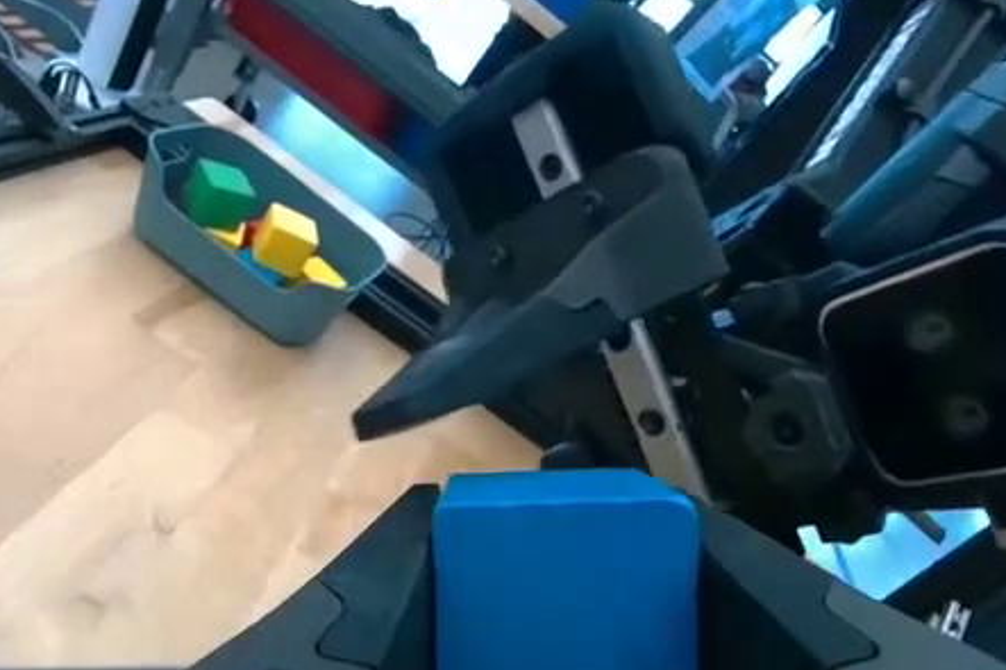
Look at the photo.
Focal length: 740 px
Someone told to hand over the right one of the blue cube at pixel (566, 546) and the yellow block at pixel (282, 246), as seen in this photo, gives the blue cube at pixel (566, 546). Was that wrong?

no

If the photo is trimmed a little at a time from the bottom, which of the green cube at pixel (219, 187) or the blue cube at pixel (566, 546) gets cut off first?

the blue cube

With fake shallow focus locked on the nearest part of the scene, which of the blue cube at pixel (566, 546) or the green cube at pixel (219, 187) would look softer?

the green cube

In standard image coordinates, is the x value of the yellow block at pixel (282, 246) less than half the image width?

yes

Would the yellow block at pixel (282, 246) need a longer hook than the blue cube at pixel (566, 546) to pull it in to the camera?

yes

In a NumPy image array indexed as img[row, col] with row 0 at the top, is the row index of the blue cube at pixel (566, 546) larger than that of the yellow block at pixel (282, 246)?

yes

